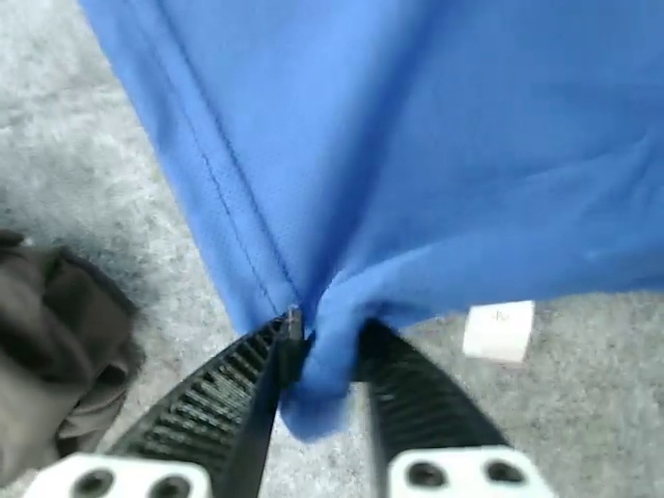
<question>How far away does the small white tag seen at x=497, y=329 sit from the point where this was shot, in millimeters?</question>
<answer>139 mm</answer>
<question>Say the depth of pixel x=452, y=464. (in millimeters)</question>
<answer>74 mm</answer>
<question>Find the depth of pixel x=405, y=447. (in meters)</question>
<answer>0.081 m</answer>
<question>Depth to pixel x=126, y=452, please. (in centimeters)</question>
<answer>7.9 cm</answer>
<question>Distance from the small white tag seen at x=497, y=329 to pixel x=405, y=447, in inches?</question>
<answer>2.8 in</answer>
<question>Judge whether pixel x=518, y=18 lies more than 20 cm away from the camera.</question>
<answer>No</answer>
